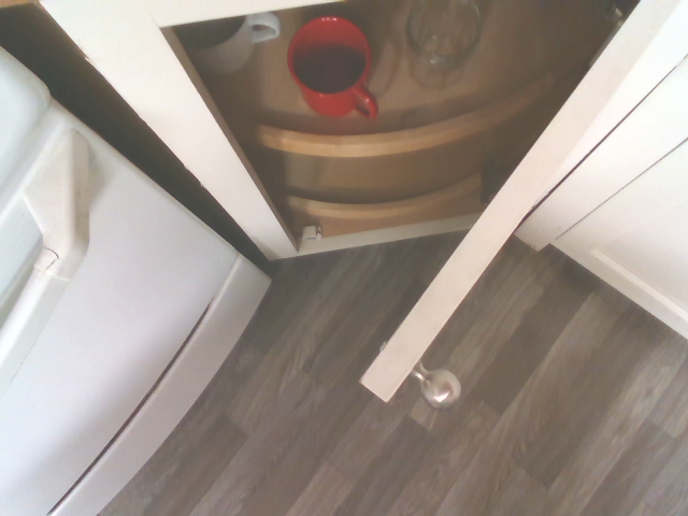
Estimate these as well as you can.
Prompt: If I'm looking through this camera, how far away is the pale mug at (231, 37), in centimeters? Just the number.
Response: 71.0

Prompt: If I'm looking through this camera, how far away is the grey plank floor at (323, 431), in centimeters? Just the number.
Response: 112.0

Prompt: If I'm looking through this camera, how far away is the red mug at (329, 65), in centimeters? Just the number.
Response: 74.1

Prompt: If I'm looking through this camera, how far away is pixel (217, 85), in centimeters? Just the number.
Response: 73.2

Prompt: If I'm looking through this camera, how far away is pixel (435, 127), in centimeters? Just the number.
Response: 73.3

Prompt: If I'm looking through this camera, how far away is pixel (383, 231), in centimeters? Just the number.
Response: 110.7

